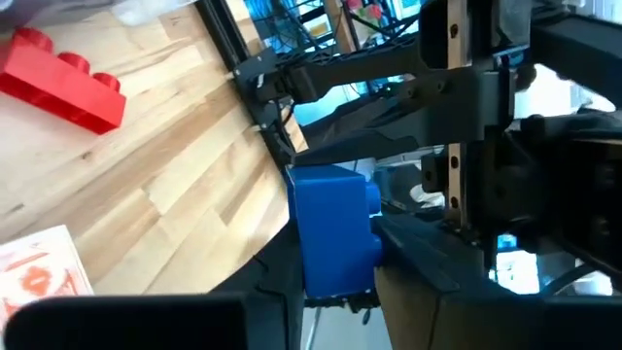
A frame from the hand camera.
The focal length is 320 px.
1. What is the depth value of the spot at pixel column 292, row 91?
It's roughly 22.7 inches from the lens.
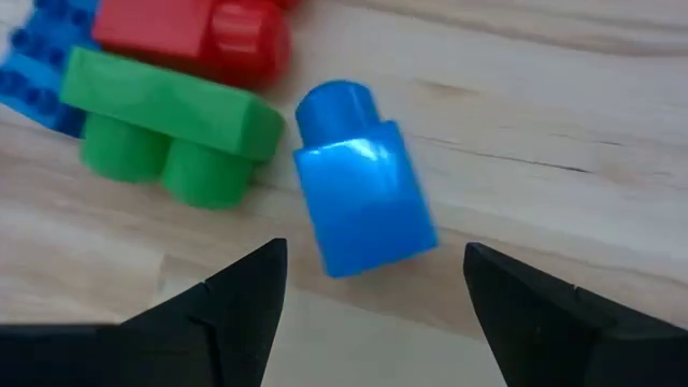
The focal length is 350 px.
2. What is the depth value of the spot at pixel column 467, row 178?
It's roughly 5.0 inches from the lens.
